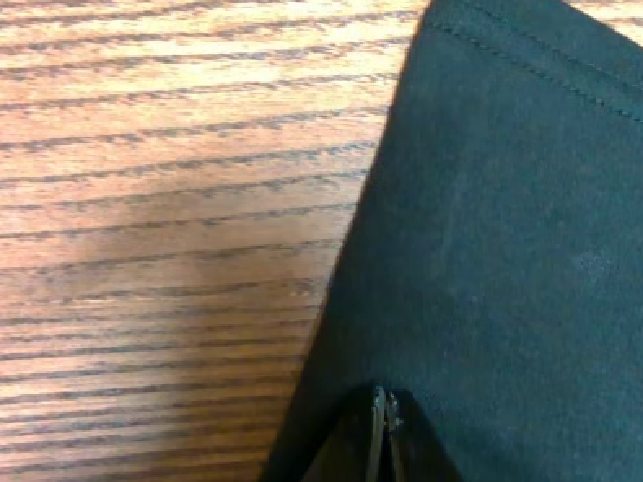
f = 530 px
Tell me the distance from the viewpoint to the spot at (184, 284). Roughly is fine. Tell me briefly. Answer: Maybe 11 cm.
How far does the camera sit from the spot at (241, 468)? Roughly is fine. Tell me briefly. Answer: Approximately 10 cm.
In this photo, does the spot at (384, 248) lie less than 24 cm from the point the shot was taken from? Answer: yep
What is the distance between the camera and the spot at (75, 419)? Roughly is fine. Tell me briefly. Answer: About 10 cm from the camera.
